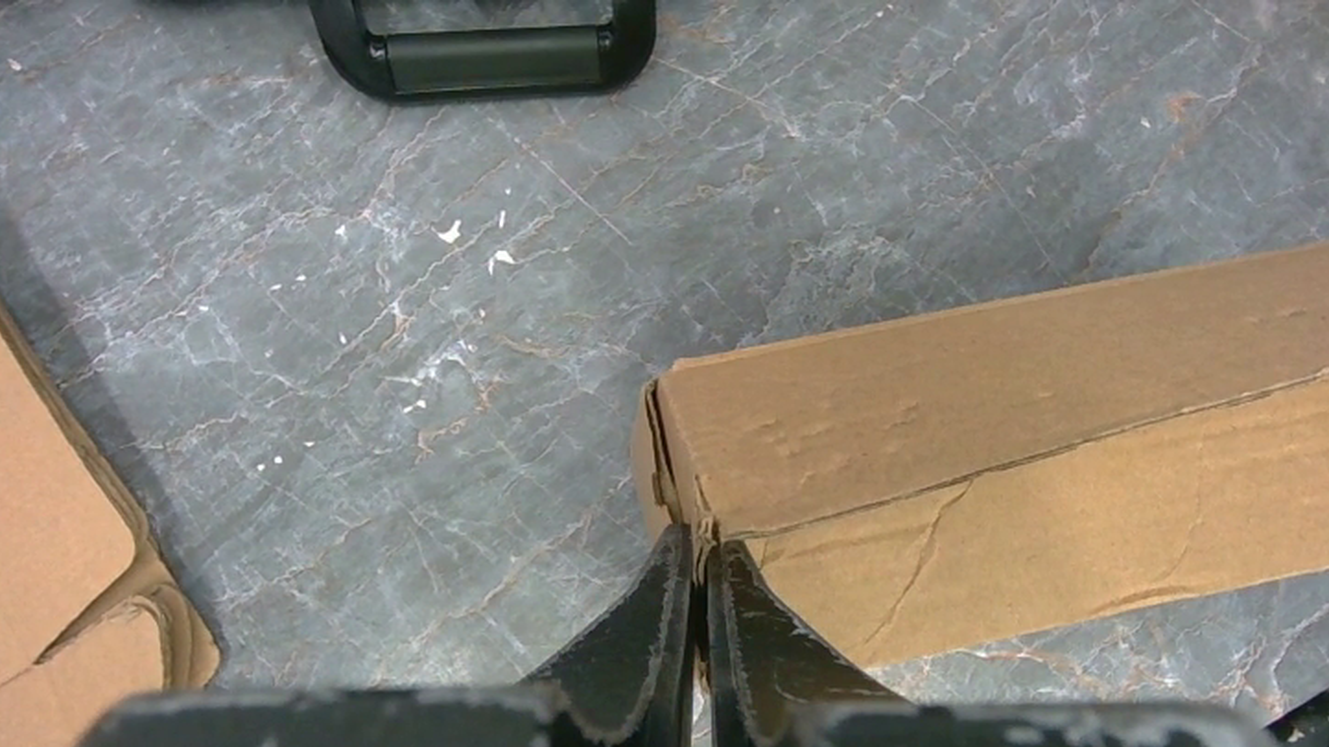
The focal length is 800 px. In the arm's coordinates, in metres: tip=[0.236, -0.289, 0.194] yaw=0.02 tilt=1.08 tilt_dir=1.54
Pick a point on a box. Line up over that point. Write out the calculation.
Box: pixel (61, 626)
Where the gripper would land: (669, 576)
Error right in the image ≈ -0.222 m
Error up in the image ≈ -0.017 m
Image right, in the arm's axes = (cos(yaw), sin(yaw)) = (cos(0.02), sin(0.02)) = (1.000, 0.020)
Image up, in the arm's axes = (-sin(yaw), cos(yaw)) = (-0.020, 1.000)
Move = error right × image right + error up × image up = -0.222 × (1.000, 0.020) + (-0.017) × (-0.020, 1.000) = (-0.222, -0.021) m
Goal = tip + move = (0.236, -0.289) + (-0.222, -0.021) = (0.014, -0.310) m
Length of the move = √((-0.222)² + (-0.021)²) = 0.223 m
Already lined up (within 0.02 m)? 0.223 ≥ 0.02, so no
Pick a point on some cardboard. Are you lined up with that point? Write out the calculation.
Cardboard: pixel (1016, 465)
Where the gripper would land: (669, 576)
Error right in the image ≈ 0.057 m
Error up in the image ≈ 0.014 m
Image right, in the arm's axes = (cos(yaw), sin(yaw)) = (cos(0.02), sin(0.02)) = (1.000, 0.020)
Image up, in the arm's axes = (-sin(yaw), cos(yaw)) = (-0.020, 1.000)
Move = error right × image right + error up × image up = 0.057 × (1.000, 0.020) + 0.014 × (-0.020, 1.000) = (0.057, 0.015) m
Goal = tip + move = (0.236, -0.289) + (0.057, 0.015) = (0.293, -0.274) m
Length of the move = √(0.057² + 0.015²) = 0.059 m
Lined up (within 0.02 m)? 0.059 ≥ 0.02, so no
